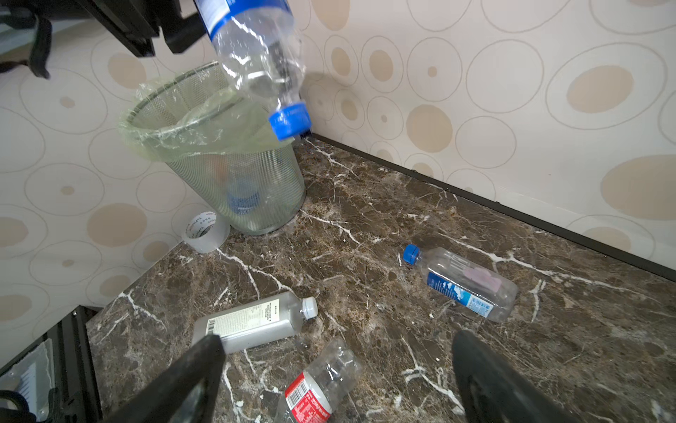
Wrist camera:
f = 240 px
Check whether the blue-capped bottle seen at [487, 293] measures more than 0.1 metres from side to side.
No.
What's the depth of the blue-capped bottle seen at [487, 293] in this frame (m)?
0.331 metres.
